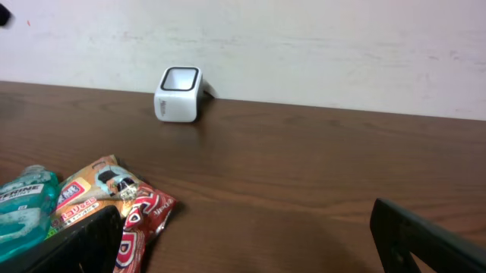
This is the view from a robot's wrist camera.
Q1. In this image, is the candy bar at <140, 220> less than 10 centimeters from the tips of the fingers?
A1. No.

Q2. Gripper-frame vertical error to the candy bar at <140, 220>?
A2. Down 10.8 centimeters.

